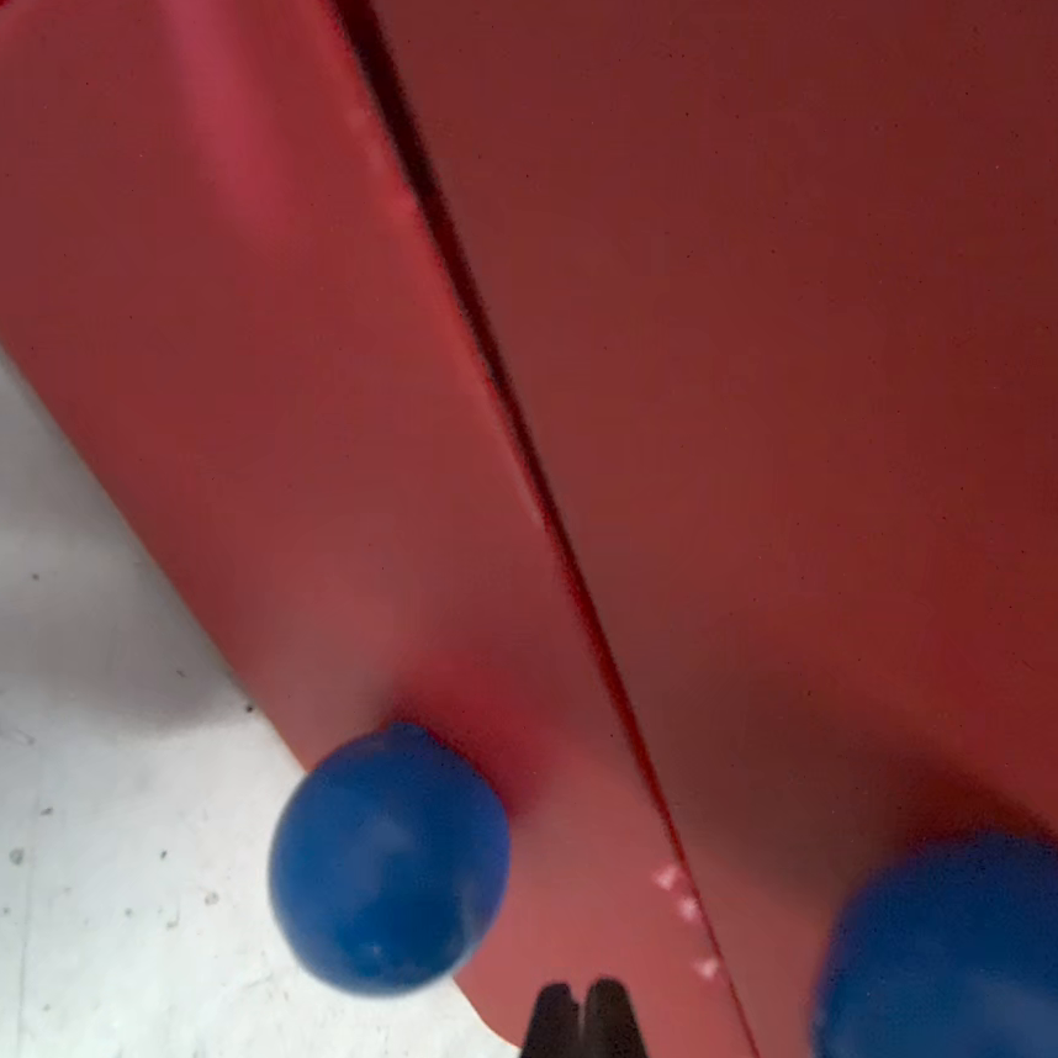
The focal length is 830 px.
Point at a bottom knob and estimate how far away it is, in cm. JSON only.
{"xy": [389, 858], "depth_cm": 9.7}
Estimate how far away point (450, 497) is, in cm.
7.7
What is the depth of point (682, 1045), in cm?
12.8
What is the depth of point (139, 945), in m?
0.123
